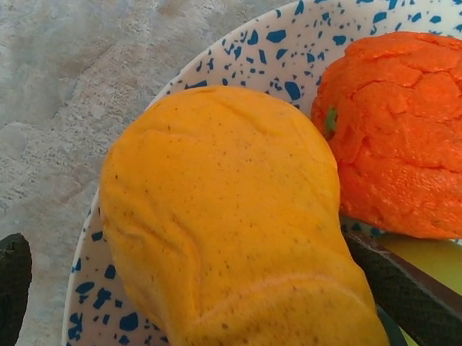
Input: With the gripper at the image centre, which of its sides is more likely to bump the rough orange fruit at (421, 138), right or left?
Output: Right
Input: Which of the yellow-orange fruit at (221, 218) or the rough orange fruit at (421, 138) has the larger y coordinate if y increases downward in the image?
Output: The yellow-orange fruit
Input: If this photo were flipped vertically, would the rough orange fruit at (421, 138) appear on the left or right side of the gripper?
Output: Right
